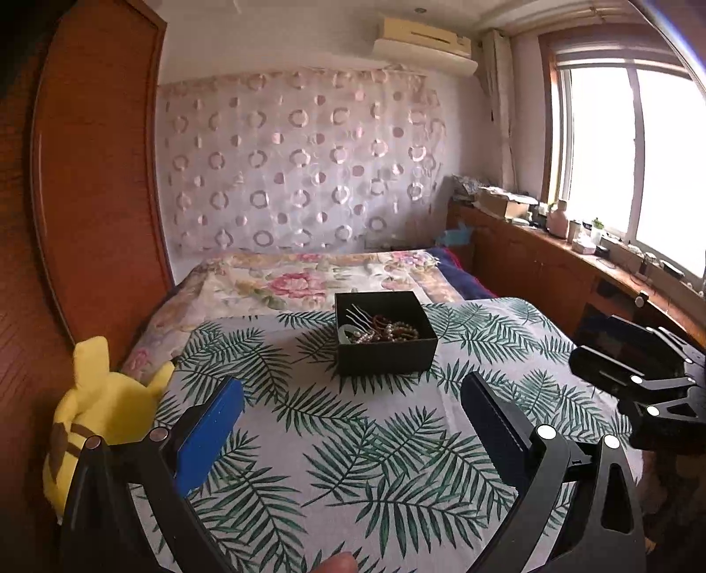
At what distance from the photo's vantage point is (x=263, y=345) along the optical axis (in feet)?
1.309

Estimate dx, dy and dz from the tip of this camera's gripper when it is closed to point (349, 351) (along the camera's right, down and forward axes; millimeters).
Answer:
(-4, 27, 194)

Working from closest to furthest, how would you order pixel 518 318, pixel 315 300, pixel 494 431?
1. pixel 494 431
2. pixel 518 318
3. pixel 315 300

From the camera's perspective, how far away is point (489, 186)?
1.930 m

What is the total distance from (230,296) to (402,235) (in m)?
1.608

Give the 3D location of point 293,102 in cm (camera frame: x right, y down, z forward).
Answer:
(-43.7, -146.9, 159.7)

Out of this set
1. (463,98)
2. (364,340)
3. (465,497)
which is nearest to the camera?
(465,497)

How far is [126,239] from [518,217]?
2.221 metres

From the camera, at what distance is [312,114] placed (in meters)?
1.671

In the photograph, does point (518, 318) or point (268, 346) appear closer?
point (268, 346)

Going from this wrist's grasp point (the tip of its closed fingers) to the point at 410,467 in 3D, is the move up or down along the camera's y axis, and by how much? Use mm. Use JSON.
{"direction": "down", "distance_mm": 135}

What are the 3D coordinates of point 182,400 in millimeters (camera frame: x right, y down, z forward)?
(-223, 132, 288)

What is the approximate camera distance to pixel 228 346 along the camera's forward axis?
15.49 inches

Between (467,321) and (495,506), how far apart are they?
0.333 meters

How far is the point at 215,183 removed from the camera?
1767 millimetres

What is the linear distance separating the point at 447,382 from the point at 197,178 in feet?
7.168

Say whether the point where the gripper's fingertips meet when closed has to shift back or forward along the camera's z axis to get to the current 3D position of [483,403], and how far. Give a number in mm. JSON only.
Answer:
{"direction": "back", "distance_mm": 41}

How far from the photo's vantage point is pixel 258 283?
1.205 metres

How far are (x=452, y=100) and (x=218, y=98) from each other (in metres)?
1.918

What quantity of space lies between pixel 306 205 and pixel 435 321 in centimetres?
180.8

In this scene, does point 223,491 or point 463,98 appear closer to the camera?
point 223,491

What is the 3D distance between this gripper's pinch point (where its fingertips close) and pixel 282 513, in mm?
180

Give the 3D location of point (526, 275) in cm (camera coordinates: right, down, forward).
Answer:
(107.6, -15.1, 142.6)

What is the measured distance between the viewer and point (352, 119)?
5.706ft

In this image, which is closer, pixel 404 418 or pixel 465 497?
pixel 465 497

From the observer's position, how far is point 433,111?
70.08 inches

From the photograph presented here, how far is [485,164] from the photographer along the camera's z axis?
79.29 inches
